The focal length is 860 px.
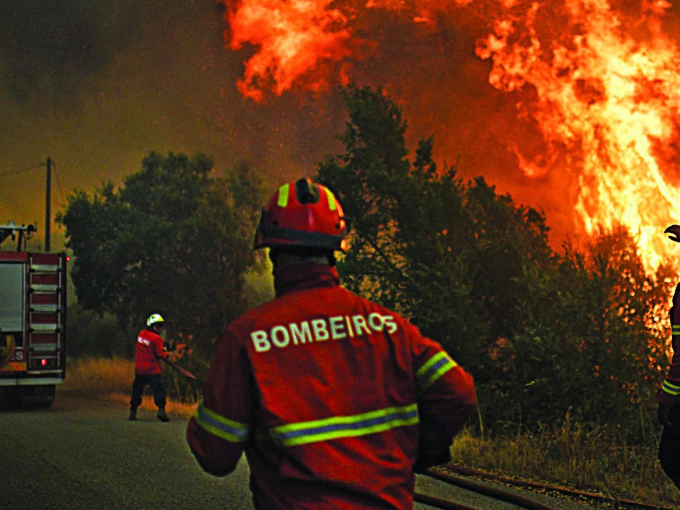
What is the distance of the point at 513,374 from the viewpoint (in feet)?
39.5

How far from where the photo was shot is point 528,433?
35.1 feet

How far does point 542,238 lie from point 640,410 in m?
4.96

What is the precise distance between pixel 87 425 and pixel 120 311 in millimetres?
17651

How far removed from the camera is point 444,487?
26.7 feet

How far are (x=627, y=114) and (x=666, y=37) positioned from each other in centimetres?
152

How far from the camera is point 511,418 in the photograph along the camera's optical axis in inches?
450

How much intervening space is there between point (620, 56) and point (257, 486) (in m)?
14.4

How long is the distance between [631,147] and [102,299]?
21.4 m

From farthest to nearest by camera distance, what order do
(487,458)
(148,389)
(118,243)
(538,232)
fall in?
(118,243) → (148,389) → (538,232) → (487,458)

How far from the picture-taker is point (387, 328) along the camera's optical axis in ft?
8.32

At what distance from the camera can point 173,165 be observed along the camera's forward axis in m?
32.7

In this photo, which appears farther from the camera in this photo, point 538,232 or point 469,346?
point 538,232

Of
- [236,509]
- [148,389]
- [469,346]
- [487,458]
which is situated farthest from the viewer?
[148,389]

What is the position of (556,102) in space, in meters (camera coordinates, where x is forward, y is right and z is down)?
(16.26, 4.11, -2.90)

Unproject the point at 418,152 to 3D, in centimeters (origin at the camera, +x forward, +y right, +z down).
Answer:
(1648, 150, -196)

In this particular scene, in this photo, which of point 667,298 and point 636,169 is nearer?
point 667,298

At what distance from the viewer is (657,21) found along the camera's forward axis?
15.2m

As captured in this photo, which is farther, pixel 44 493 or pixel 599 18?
pixel 599 18

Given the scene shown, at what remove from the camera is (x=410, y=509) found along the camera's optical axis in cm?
255

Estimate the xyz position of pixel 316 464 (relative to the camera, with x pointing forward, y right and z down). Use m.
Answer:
(2.37, -0.06, 0.58)

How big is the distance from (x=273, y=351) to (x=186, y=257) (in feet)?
92.6

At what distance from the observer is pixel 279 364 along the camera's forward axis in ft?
7.98
